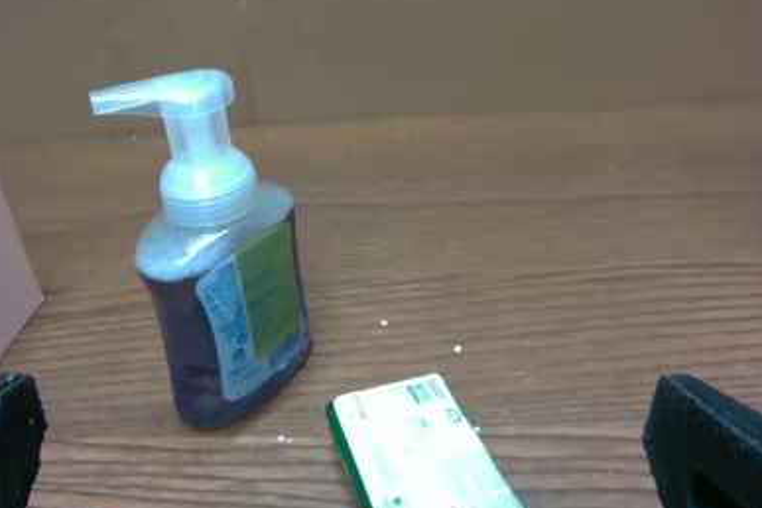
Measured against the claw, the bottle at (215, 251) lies left.
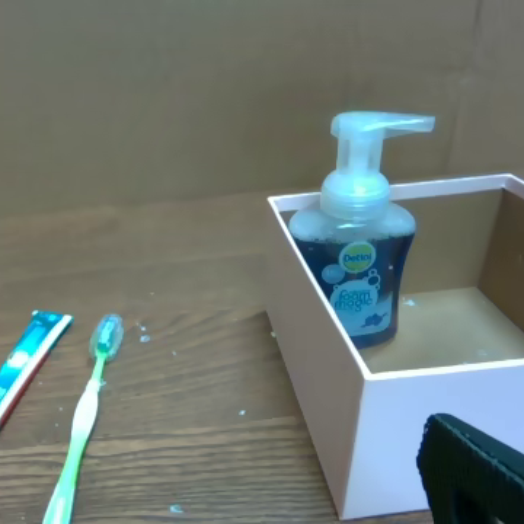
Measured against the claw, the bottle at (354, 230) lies right.
